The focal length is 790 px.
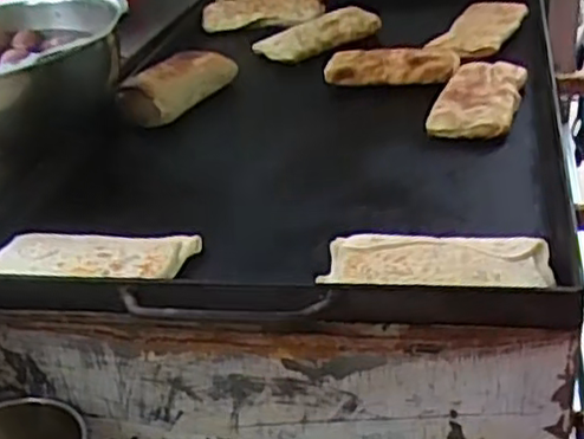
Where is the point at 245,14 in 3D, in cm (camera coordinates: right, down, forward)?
(-6.7, -29.1, 116.1)

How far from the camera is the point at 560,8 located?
3.965ft

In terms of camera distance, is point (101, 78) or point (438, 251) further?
point (101, 78)

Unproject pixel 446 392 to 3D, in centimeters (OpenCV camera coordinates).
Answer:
(11.6, 13.0, 58.9)

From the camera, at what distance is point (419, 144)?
2.610 feet

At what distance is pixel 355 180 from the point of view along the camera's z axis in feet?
2.333

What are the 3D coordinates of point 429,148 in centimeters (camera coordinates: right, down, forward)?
(13.6, -7.0, 79.1)

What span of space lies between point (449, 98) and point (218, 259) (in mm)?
317

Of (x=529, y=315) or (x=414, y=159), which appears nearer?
(x=529, y=315)

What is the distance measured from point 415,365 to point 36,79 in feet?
1.369

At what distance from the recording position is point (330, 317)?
574 mm

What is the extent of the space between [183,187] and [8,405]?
24.0cm

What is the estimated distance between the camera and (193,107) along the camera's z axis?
0.947 m

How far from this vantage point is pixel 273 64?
102.0 centimetres

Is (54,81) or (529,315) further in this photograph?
(54,81)

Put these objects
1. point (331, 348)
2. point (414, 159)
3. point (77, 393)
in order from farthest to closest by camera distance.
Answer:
point (414, 159) → point (77, 393) → point (331, 348)

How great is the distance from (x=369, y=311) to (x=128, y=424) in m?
0.254

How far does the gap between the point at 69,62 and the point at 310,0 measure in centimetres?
60.5

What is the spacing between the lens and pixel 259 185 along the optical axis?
27.72 inches

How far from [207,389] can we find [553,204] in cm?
32.3

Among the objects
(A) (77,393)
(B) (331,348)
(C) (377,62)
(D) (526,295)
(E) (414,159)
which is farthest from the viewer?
(C) (377,62)

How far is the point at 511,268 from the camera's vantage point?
0.569 meters

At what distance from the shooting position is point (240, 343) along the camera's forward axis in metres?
0.609
